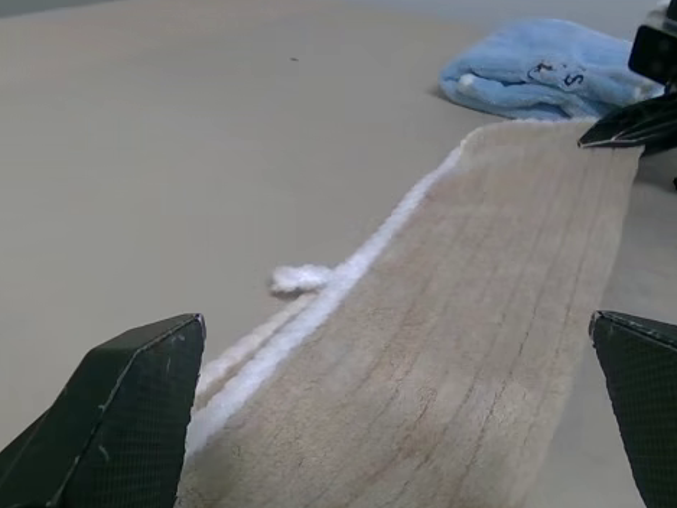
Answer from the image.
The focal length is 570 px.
distance camera to the spot at pixel (426, 303):
24 cm.
closer: the spot at pixel (377, 332) or the spot at pixel (494, 199):
The spot at pixel (377, 332).
measured depth of the spot at pixel (530, 295):
25 cm.
sensor-to-spot at pixel (487, 224) distance:
30 cm.
distance from the spot at pixel (487, 224) to the spot at pixel (494, 199):
3 cm.
the spot at pixel (608, 117) camera depth:
39 cm.
the spot at pixel (458, 71) depth (from camera):
48 cm.
